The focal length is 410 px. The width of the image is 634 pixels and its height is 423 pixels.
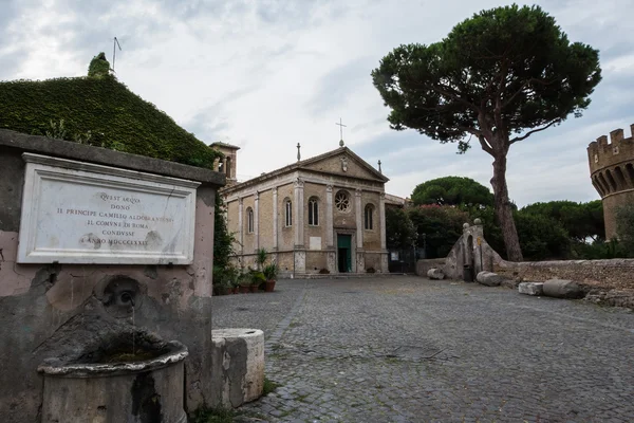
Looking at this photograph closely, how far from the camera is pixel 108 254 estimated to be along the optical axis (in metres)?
2.87

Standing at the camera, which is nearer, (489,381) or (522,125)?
(489,381)

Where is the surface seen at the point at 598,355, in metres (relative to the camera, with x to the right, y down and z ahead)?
(3.70, 1.90, 5.34)

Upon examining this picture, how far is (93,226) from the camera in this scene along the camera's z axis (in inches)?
112

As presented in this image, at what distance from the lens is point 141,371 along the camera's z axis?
7.91 feet

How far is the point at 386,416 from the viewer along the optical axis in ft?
11.0

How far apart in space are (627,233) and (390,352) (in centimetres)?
1701

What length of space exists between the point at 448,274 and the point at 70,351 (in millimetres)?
22314

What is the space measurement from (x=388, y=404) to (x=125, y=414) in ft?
7.26

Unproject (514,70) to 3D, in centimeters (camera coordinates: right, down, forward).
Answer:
(1027, -735, 2117)

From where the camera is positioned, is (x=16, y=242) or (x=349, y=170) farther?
(x=349, y=170)

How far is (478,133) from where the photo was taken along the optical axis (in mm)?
22969

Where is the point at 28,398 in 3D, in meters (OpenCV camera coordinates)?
(-1.75, 1.13, 2.46)

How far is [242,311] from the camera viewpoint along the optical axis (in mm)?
9945

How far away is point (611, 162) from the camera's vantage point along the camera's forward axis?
99.4 ft

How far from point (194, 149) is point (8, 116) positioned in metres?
5.87

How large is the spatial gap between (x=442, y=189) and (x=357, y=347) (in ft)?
147

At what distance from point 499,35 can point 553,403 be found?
19424mm

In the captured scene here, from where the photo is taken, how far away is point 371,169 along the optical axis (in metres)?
32.8

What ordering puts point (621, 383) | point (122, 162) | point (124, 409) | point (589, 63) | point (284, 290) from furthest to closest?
1. point (589, 63)
2. point (284, 290)
3. point (621, 383)
4. point (122, 162)
5. point (124, 409)

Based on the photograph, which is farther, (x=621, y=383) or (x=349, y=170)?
(x=349, y=170)

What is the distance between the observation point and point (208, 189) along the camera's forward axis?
140 inches

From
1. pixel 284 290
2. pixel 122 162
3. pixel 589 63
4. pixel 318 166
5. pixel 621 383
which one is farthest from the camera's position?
pixel 318 166
